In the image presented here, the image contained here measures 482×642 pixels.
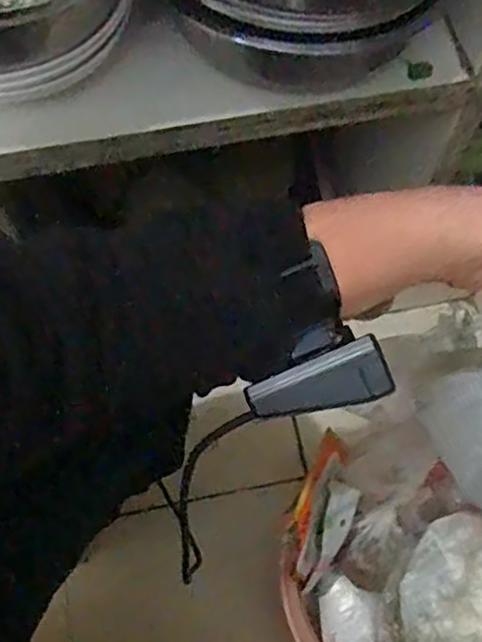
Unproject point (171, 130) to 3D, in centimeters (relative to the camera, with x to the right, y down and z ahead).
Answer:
(-5.3, -14.3, 52.0)

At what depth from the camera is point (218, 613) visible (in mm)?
752

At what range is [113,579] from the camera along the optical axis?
74.8cm

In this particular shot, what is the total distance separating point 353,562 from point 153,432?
9.51 inches

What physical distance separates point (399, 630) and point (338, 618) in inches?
2.47

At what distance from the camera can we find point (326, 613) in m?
0.676

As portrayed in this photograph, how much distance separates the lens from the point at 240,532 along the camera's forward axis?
788 mm

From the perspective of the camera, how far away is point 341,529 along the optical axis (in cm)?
64.4

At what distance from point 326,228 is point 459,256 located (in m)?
0.062

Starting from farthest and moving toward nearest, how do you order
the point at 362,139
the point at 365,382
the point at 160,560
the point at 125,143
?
1. the point at 160,560
2. the point at 362,139
3. the point at 125,143
4. the point at 365,382

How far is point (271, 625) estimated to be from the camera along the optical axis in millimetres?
748

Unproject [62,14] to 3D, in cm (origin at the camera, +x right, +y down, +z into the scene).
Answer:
(-10.8, -18.5, 42.2)

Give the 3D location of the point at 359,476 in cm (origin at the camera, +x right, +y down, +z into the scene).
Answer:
(11.8, 15.7, 66.1)

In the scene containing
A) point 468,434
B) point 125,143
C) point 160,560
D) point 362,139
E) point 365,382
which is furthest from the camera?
point 160,560

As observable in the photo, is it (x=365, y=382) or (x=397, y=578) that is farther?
(x=397, y=578)

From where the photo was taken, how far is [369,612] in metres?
0.661

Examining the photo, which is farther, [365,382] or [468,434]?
[468,434]

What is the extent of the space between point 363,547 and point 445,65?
1.451ft

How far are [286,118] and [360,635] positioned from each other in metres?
0.499

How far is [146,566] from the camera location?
76.0cm

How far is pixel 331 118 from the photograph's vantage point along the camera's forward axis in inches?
21.76

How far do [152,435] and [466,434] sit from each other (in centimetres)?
32.9

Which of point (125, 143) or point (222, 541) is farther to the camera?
point (222, 541)
